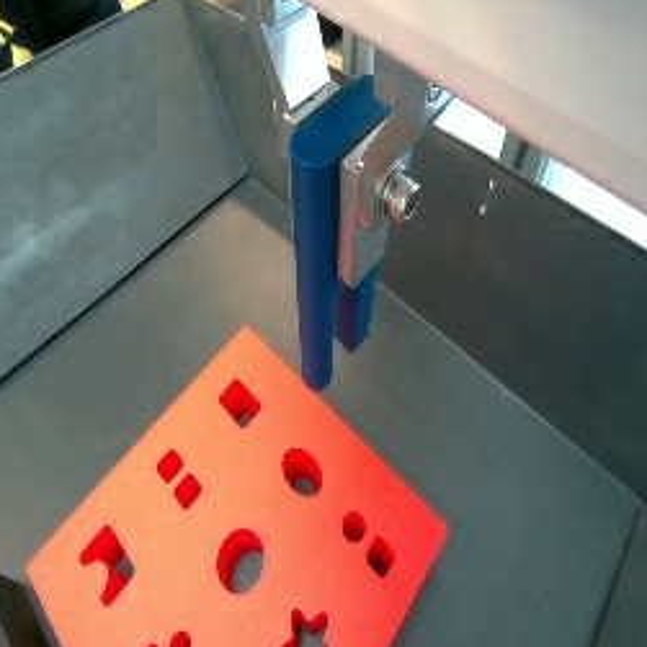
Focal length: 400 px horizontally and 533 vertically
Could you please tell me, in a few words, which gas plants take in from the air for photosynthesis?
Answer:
Carbon dioxide
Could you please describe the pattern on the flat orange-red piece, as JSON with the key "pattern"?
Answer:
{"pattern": "cut-out holes of various shapes"}
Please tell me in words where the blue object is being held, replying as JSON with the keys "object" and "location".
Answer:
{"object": "blue object", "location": "between the two gripper fingers"}
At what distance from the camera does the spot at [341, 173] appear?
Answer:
11.8 centimetres.
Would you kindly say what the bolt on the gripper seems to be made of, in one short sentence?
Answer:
The bolt seems to be made of metal.
